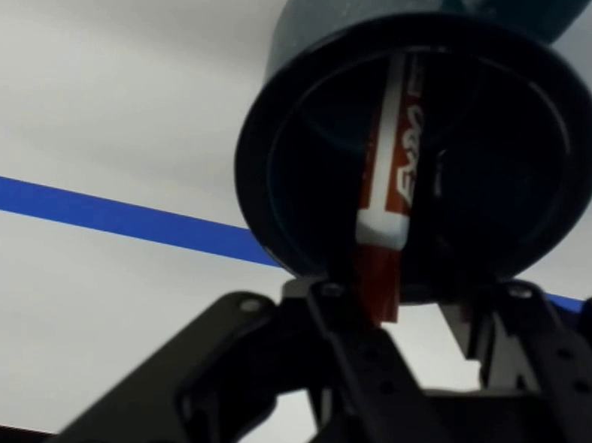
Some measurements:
The distance between the camera and the marker at <385, 223> comes out to 17.7 centimetres.
The distance between the camera and the spot at pixel <215, 268> comes out to 31.8 centimetres.
The distance between the camera and the spot at pixel <200, 294> comes out to 33.4 centimetres.
The distance between the camera and the spot at pixel <3, 4> comes out to 21.9 centimetres.
The distance between the camera and the spot at pixel <556, 285> comes out to 31.6 centimetres.
The distance between the camera and the spot at pixel <46, 198> comes out to 28.7 centimetres.
Checking the spot at pixel <36, 163> against the spot at pixel <490, 338>, the one with less depth is the spot at pixel <490, 338>.
